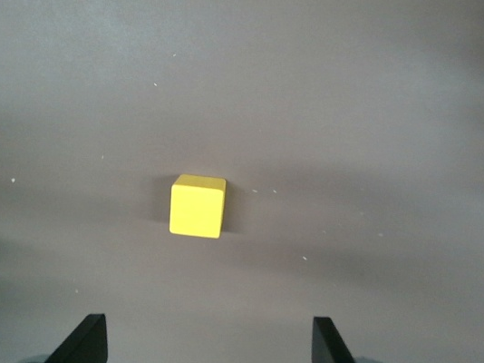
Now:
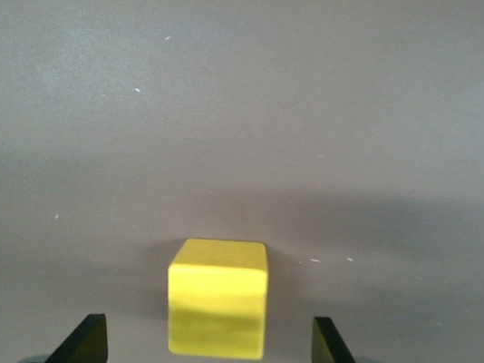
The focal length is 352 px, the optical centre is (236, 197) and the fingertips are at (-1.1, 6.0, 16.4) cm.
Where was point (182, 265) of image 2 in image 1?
[179, 185]
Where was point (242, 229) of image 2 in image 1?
[213, 170]
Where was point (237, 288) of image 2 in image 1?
[207, 198]
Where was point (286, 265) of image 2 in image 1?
[238, 192]
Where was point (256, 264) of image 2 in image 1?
[218, 187]
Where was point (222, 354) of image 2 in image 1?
[198, 234]
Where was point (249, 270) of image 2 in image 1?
[214, 190]
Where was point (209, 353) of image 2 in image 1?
[191, 233]
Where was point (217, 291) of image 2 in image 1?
[197, 200]
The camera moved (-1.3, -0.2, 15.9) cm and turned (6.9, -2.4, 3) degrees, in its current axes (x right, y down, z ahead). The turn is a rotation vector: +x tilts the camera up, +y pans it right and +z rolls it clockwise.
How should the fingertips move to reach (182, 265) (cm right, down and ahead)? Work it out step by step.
In image 1: (179, 185)
Lens distortion: small
With the camera's turn undone = (179, 185) rotated by (-6.9, 2.4, -3) degrees = (194, 230)
Shift in y = 230 - 265 = -35 px
Pixels from centre = 230 - 197 = 33 px
Depth = (focal length * move down - pixels from centre * move ahead) / shift = (352 * (-0.2) - 33 * 15.9) / (-35) = (-70.4 - 524.7) / (-35) = -595.1 / (-35) = 17.0 cm
Right of the camera = (x - centre x) * depth / focal length = (182 - 236) * 17.0 / 352 = -2.6 cm
Down from the camera = (y - centre y) * depth / focal length = (265 - 197) * 17.0 / 352 = 3.3 cm
From the fingertips = (right, down, depth) - fingertips = (-2.6, 3.3, 17.0) - (-1.1, 6.0, 16.4) = (-1.5, -2.7, 0.6) cm
Would closing now pinch that exact spot? no
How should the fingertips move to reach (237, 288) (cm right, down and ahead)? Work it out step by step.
In image 1: (207, 198)
Lens distortion: small
With the camera's turn undone = (207, 198) rotated by (-6.9, 2.4, -3) degrees = (223, 242)
Shift in y = 242 - 288 = -46 px
Pixels from centre = 242 - 197 = 45 px
Depth = (focal length * move down - pixels from centre * move ahead) / shift = (352 * (-0.2) - 45 * 15.9) / (-46) = (-70.4 - 715.5) / (-46) = -785.9 / (-46) = 17.1 cm
Right of the camera = (x - centre x) * depth / focal length = (237 - 236) * 17.1 / 352 = 0.0 cm
Down from the camera = (y - centre y) * depth / focal length = (288 - 197) * 17.1 / 352 = 4.4 cm
From the fingertips = (right, down, depth) - fingertips = (0.0, 4.4, 17.1) - (-1.1, 6.0, 16.4) = (1.1, -1.6, 0.7) cm
Would closing now pinch that exact spot? maybe
